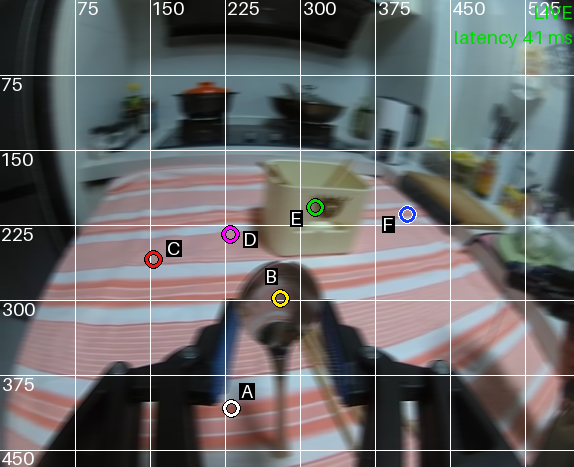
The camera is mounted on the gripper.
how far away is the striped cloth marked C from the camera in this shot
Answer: 0.352 meters.
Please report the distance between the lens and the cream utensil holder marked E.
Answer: 0.362 meters.
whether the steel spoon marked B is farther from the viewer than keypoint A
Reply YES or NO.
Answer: NO.
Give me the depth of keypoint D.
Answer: 0.436 meters.
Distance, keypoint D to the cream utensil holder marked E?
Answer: 0.168 meters.
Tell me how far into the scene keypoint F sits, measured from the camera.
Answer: 0.587 meters.
